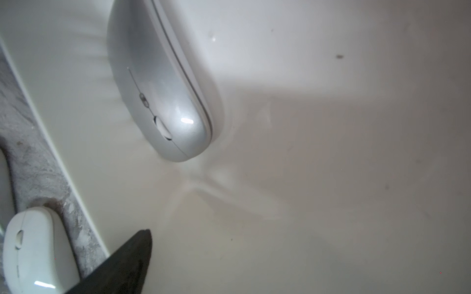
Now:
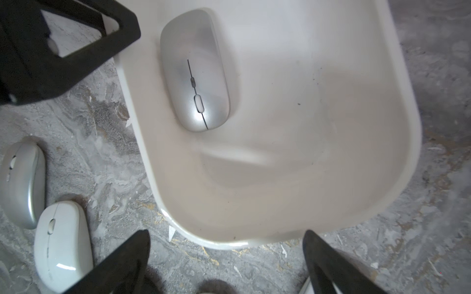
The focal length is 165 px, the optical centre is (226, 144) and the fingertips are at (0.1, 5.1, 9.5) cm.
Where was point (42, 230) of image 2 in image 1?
[10, 245]
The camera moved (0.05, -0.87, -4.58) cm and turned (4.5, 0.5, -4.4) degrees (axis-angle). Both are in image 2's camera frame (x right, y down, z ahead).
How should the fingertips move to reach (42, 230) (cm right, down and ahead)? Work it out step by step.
Match in image 1: (10, 245)
Lens distortion: small
Without the rotation = (10, 245) rotated by (-4.5, -0.5, 4.4) degrees = (-13, 247)
Parallax in x = -13 - 42 = -55 px
Pixels from centre = -13 - 226 = -239 px
Depth = (focal length · move right - pixels from centre · move ahead) / parallax = (165 · 0.05 - (-239) · (-4.58)) / (-55) = (8.25 - 1094.62) / (-55) = -1086.37 / (-55) = 19.8 cm
Right of the camera ≈ -22.0 cm
Down from the camera ≈ 9.7 cm
From the fingertips = (right, down, depth) - fingertips = (-22.0, 9.7, 19.8) - (0.1, 5.1, 9.5) = (-22.1, 4.6, 10.3) cm
Is that point where the fingertips would close? no
